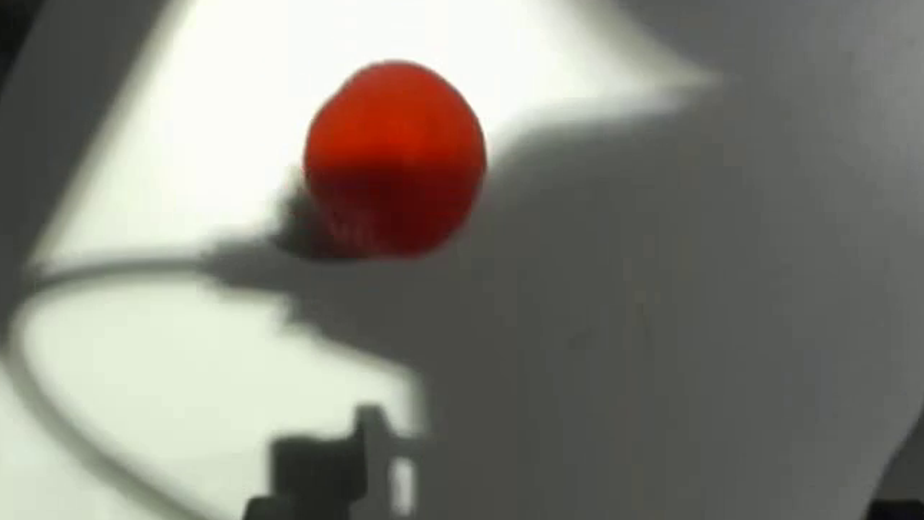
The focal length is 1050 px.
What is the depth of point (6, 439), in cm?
29.7
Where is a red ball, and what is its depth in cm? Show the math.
Location: (396, 152)
Opposite edges: (395, 62), (395, 255)
Apparent size = 255 - 62 = 193 px
True size: about 4.4 cm
Depth = focal length * true size / apparent size = 1050 * 4.4 / 193 = 23.9 cm
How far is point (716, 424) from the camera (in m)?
0.290
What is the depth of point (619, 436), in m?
0.292
